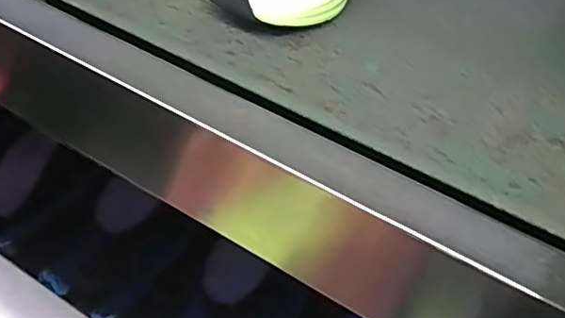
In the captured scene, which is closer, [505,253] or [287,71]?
[505,253]

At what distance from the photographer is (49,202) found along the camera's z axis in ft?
2.752

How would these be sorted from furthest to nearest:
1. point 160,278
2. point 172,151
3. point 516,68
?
point 172,151 → point 160,278 → point 516,68

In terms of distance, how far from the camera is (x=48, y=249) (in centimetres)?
78.6

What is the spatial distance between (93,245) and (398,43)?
0.529m

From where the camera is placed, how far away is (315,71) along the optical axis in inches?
16.88

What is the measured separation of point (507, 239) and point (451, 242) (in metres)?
0.033

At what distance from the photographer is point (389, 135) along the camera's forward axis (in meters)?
0.390

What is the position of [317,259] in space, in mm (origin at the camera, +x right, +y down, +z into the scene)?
(38, 116, 667)

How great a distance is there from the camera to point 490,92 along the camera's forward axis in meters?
0.444

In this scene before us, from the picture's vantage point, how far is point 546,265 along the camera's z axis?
0.329 metres

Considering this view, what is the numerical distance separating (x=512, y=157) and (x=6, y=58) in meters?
0.666

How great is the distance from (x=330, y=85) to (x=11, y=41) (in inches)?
20.51

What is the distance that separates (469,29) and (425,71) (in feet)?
0.292

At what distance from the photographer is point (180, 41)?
16.78 inches

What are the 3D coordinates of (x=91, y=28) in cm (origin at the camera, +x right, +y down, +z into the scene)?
(-14.7, -10.0, 40.8)

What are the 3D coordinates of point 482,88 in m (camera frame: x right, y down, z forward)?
(0.151, -0.055, 0.445)

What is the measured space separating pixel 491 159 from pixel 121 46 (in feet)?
0.881

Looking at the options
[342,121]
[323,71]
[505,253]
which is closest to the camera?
[505,253]

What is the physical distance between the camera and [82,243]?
2.586 feet

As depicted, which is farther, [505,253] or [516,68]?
[516,68]

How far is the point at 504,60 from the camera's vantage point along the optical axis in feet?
1.575

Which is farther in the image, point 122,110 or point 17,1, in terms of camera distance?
point 122,110
